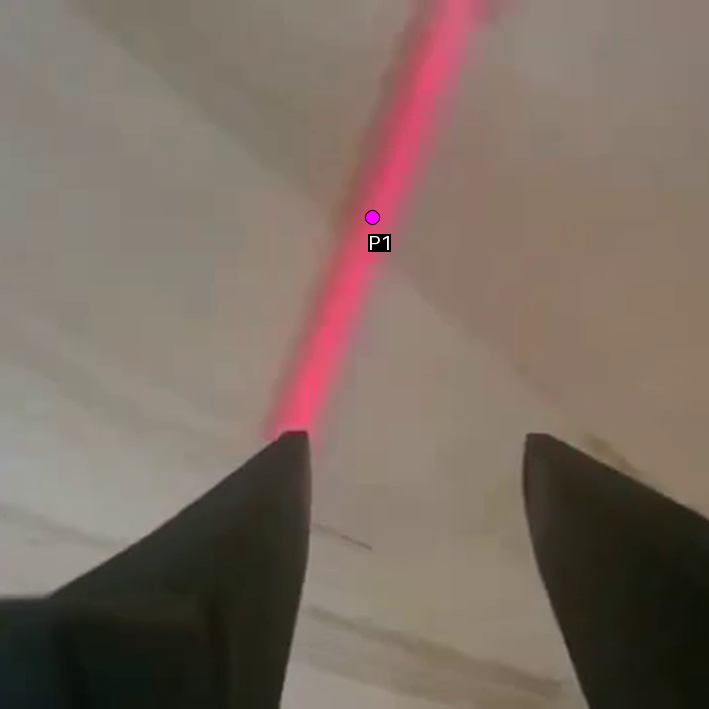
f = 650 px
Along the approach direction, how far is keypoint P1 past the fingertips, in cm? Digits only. 4.0
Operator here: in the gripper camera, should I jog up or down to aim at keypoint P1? up
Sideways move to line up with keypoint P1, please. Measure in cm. 0.9 left
